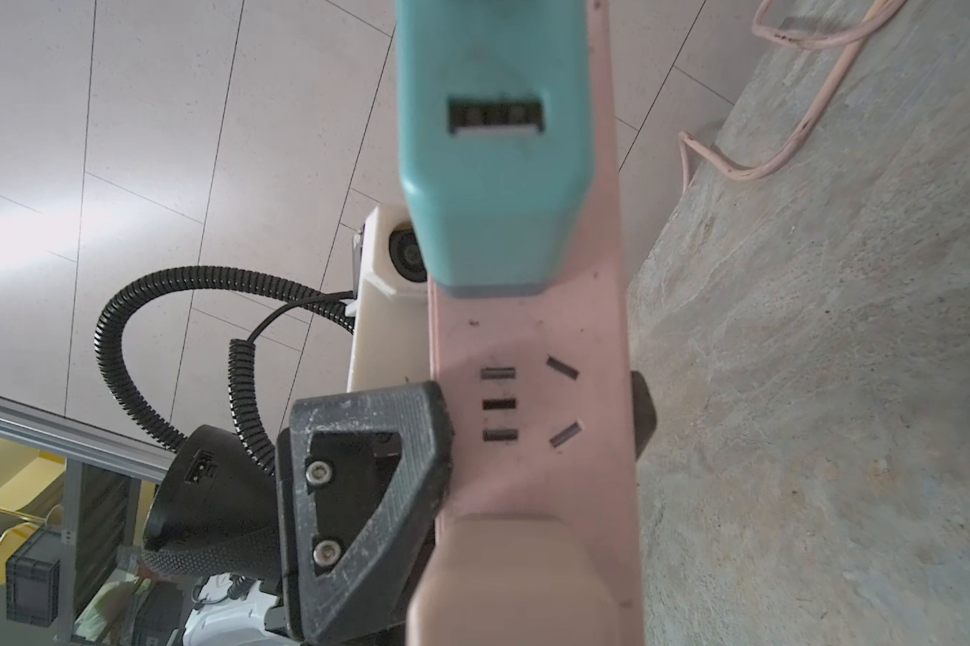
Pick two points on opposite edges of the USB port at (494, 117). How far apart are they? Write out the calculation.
True size ≈ 1.3 cm
Edges: (448, 117), (543, 117)
Size in the image = 543 − 448 = 95 px
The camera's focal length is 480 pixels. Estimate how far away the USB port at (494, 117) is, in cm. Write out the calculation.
Depth = focal length × true size / size in the image = 480 × 1.3 / 95 = 6.6 cm
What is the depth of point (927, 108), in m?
0.238
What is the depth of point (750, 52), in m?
0.466
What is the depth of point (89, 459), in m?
0.615
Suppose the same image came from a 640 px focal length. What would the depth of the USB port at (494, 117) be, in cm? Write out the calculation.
Depth = focal length × true size / size in the image = 640 × 1.3 / 95 = 8.8 cm
